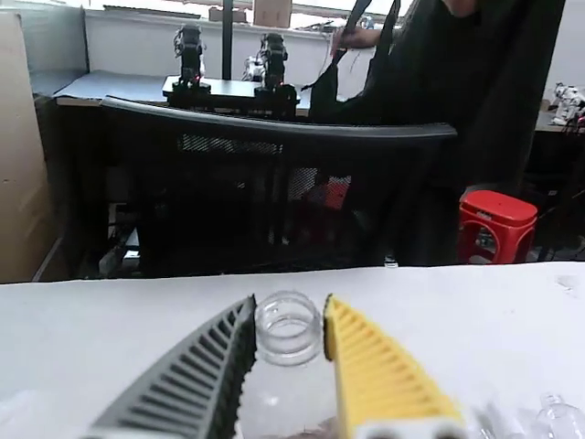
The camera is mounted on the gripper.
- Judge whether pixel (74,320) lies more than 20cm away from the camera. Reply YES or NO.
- YES
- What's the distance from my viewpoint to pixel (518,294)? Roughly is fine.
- Pixel (518,294) sits about 52cm away.
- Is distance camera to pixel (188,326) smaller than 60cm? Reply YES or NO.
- YES
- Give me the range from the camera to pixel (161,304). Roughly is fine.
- Maybe 47cm.
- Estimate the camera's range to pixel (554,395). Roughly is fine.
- About 39cm from the camera.
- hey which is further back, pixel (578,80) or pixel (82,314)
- Pixel (578,80), I'd say.
